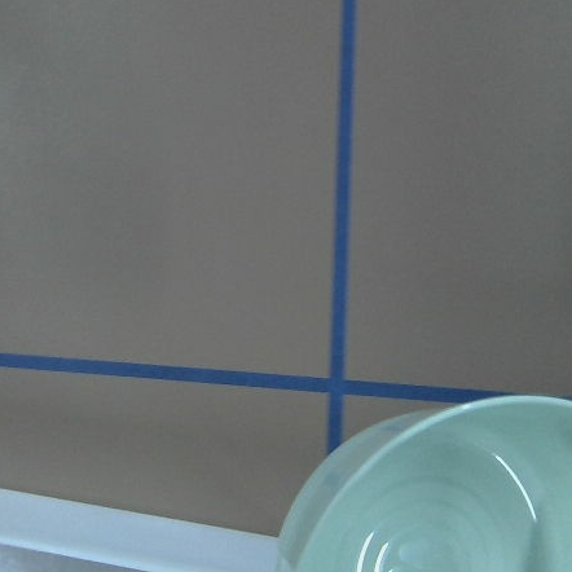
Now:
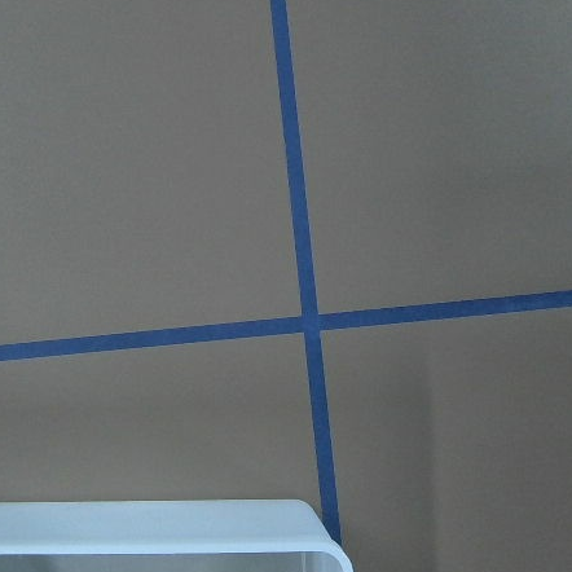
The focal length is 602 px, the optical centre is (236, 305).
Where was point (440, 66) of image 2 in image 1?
[492, 172]
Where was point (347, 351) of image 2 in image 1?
[363, 417]
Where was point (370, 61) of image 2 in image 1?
[428, 157]
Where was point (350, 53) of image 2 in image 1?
[410, 147]
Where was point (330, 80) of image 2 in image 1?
[388, 169]
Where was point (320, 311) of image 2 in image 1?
[346, 376]
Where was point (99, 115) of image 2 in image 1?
[176, 168]
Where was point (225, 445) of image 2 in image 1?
[240, 481]
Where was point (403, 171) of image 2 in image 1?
[441, 262]
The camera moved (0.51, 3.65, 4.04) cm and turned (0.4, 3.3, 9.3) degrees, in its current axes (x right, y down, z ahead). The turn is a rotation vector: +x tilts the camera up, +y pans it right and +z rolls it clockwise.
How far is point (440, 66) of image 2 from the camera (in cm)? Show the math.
In image 1: (492, 172)
Lens distortion: small
Corrected for the turn = (492, 172) rotated by (-0.4, -3.3, -9.3) degrees = (428, 143)
Shift in y = 143 - 66 = 77 px
Pixels from centre = 143 - 305 = -162 px
Depth = (focal length × move down - pixels from centre × move ahead) / shift = (602 × 3.65 - (-162) × 4.04) / 77 = (2197.3 - (-654.48)) / 77 = 2851.78 / 77 = 37.0 cm
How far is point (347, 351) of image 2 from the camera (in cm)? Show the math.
In image 1: (363, 417)
Lens distortion: small
Corrected for the turn = (363, 417) rotated by (-0.4, -3.3, -9.3) degrees = (344, 401)
Shift in y = 401 - 351 = 50 px
Pixels from centre = 401 - 305 = 96 px
Depth = (focal length × move down - pixels from centre × move ahead) / shift = (602 × 3.65 - 96 × 4.04) / 50 = (2197.3 - 387.84) / 50 = 1809.46 / 50 = 36.2 cm
